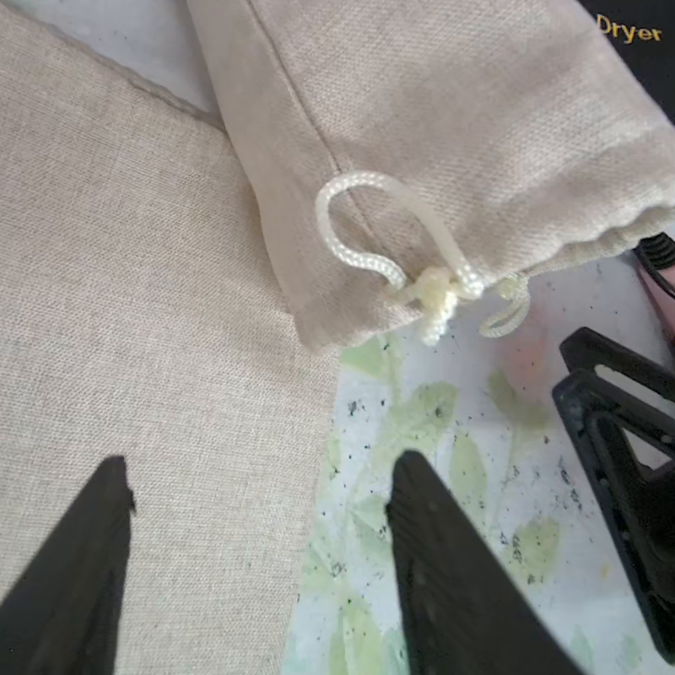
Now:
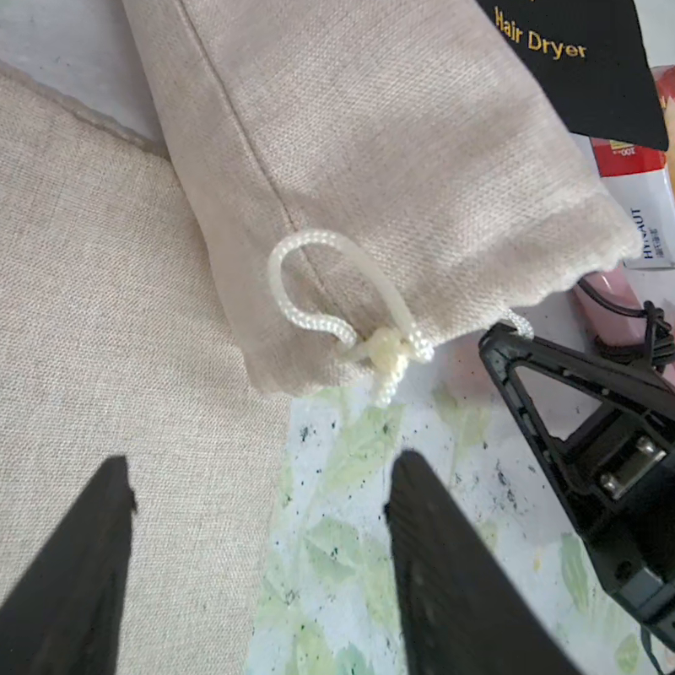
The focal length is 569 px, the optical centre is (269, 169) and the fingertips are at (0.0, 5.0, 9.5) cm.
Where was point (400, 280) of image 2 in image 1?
[449, 220]
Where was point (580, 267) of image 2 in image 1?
[639, 199]
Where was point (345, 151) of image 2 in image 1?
[393, 98]
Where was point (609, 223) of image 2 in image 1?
[673, 156]
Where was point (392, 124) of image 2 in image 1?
[440, 69]
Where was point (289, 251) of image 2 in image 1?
[337, 192]
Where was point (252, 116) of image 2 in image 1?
[300, 69]
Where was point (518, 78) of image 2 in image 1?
[571, 14]
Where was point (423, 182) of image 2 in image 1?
[472, 122]
